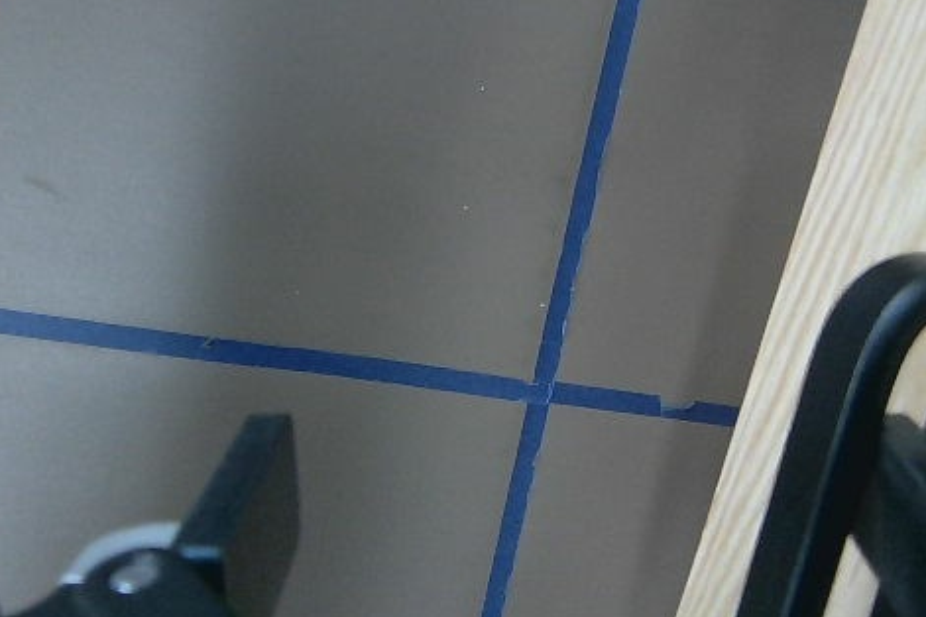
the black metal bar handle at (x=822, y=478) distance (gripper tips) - 44 mm.
